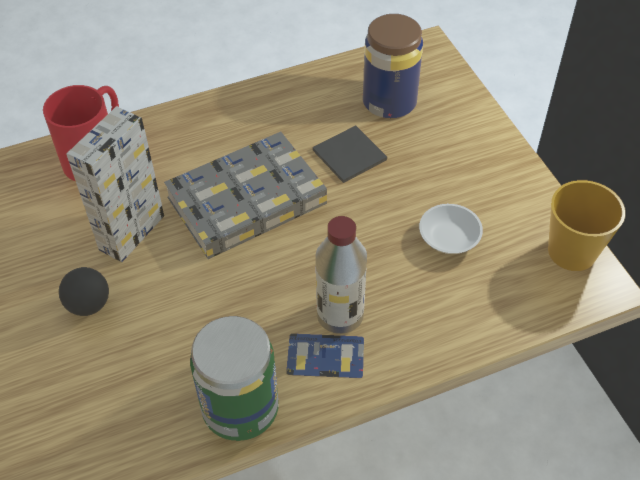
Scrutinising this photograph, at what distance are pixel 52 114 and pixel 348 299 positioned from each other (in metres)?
0.466

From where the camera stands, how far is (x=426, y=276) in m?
1.091

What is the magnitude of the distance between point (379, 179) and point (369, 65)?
0.152m

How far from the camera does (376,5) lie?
2552 mm

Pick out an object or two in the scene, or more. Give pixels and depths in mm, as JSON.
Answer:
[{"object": "bottle", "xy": [340, 277], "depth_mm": 953}, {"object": "bowl", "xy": [451, 228], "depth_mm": 1130}]

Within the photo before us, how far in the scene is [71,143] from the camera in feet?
3.697

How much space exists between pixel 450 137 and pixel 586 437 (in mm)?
805

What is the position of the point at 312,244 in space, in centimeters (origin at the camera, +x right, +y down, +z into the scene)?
(-0.9, 0.6, 112.2)

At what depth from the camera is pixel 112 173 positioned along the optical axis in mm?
1007

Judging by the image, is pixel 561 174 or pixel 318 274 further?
pixel 561 174

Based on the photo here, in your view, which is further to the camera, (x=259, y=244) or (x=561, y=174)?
(x=561, y=174)

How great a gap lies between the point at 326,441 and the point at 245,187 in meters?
0.764

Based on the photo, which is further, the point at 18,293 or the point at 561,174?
the point at 561,174

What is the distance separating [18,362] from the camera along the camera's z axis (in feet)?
3.354

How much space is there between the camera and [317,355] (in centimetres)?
102.4

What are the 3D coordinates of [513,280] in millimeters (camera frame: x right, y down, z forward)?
(233, 49, 1086)

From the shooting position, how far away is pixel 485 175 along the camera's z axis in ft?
3.901

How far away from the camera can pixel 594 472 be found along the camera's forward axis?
1700 millimetres
